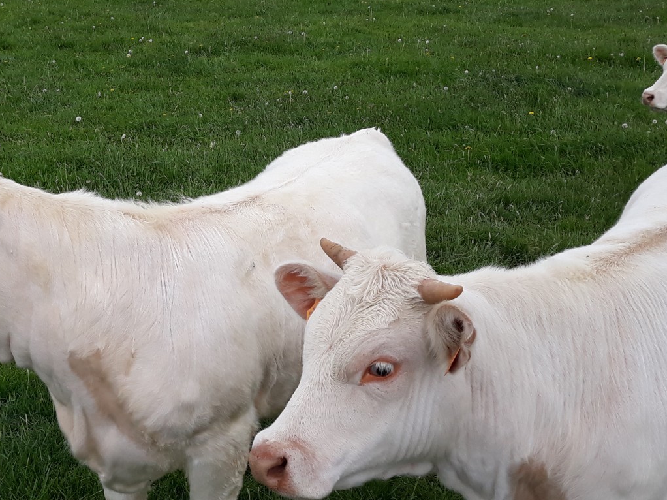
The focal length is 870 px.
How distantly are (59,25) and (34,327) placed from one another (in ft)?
40.6

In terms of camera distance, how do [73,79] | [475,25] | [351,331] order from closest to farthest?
1. [351,331]
2. [73,79]
3. [475,25]

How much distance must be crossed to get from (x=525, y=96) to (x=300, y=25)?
5155 mm

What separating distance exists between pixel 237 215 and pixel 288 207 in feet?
0.96

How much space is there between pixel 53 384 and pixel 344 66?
9.77m

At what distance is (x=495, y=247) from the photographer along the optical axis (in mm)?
7615

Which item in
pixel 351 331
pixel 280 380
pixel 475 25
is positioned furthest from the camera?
pixel 475 25

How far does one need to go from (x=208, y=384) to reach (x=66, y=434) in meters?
0.71

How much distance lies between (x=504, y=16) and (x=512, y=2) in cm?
151

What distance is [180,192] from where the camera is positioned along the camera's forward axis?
27.2ft

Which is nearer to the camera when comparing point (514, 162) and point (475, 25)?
point (514, 162)

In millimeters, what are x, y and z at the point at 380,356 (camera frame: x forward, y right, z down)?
(2890, 146, 349)

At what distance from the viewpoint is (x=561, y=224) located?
8.14 metres

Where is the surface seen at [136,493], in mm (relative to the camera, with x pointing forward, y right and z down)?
(4070, -944, 1167)

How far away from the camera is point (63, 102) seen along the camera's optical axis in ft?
36.0

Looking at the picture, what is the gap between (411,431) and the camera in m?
3.04

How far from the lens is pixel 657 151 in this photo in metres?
10.2

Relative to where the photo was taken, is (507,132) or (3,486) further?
(507,132)

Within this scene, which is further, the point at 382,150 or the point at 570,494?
the point at 382,150

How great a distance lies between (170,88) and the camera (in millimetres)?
11750

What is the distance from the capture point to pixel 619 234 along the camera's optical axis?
4134mm

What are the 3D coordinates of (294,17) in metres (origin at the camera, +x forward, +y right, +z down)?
(16.08, -0.75, -4.26)

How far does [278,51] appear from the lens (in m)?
13.9
